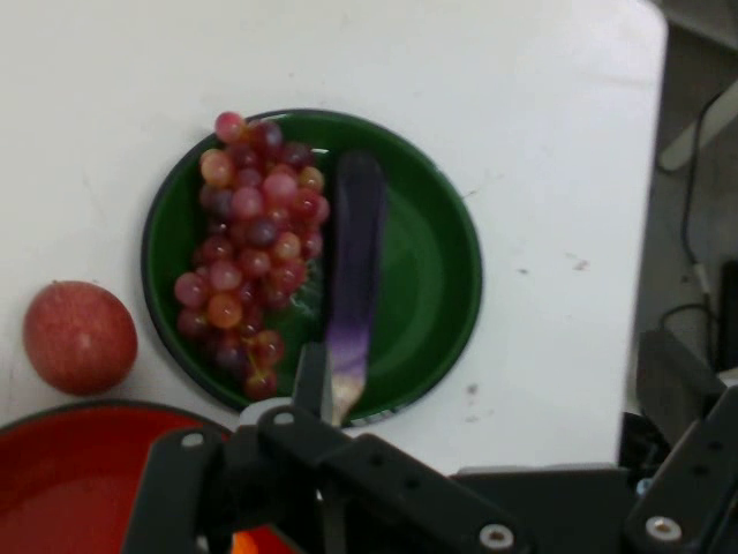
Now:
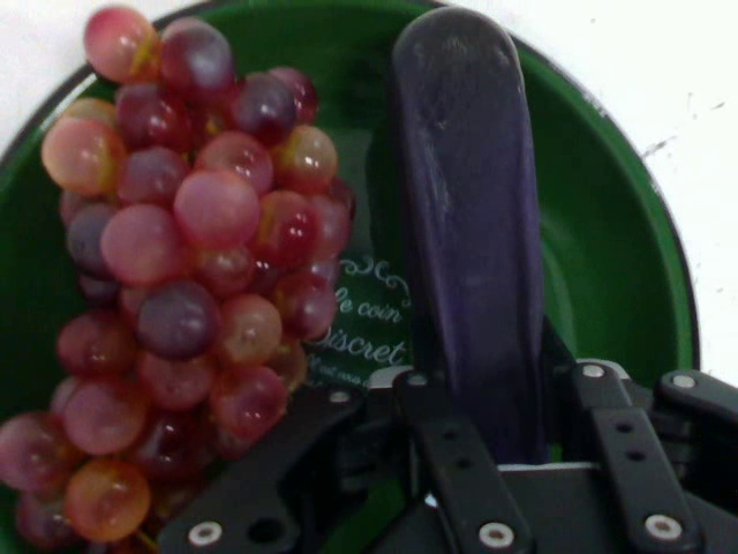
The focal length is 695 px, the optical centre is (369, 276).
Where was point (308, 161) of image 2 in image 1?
[311, 181]
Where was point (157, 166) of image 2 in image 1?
[252, 174]
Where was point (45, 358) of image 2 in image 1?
[182, 266]
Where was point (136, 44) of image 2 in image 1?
[239, 127]
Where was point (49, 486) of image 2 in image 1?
[199, 303]
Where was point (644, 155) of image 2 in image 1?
[465, 197]
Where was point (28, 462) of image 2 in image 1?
[192, 291]
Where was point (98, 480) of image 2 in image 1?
[223, 301]
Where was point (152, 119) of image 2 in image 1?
[247, 157]
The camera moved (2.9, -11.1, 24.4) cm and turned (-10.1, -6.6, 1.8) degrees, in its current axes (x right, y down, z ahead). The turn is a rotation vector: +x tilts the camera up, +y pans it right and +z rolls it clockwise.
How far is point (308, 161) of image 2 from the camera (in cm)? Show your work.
In image 1: (311, 181)
Lens distortion: small
Corrected for the turn = (311, 181) rotated by (10.1, 6.6, -1.8) degrees = (386, 53)
Disparity in y = 53 − 161 = -108 px
Pixels from centre = 53 − 276 = -223 px
Depth = (focal length × move down − pixels from centre × move ahead) ÷ disparity = (695 × (-11.1) − (-223) × 24.4) ÷ (-108) = (-7714.5 − (-5441.2)) ÷ (-108) = -2273.3 ÷ (-108) = 21.0 cm
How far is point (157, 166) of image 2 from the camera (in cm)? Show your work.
In image 1: (252, 174)
Lens distortion: small
Corrected for the turn = (252, 174) rotated by (10.1, 6.6, -1.8) degrees = (325, 49)
Disparity in x = 325 − 157 = 168 px
Pixels from centre = 325 − 369 = -44 px
Depth = (focal length × move right − pixels from centre × move ahead) ÷ disparity = (695 × 2.9 − (-44) × 24.4) ÷ 168 = (2015.5 − (-1073.6)) ÷ 168 = 3089.1 ÷ 168 = 18.4 cm
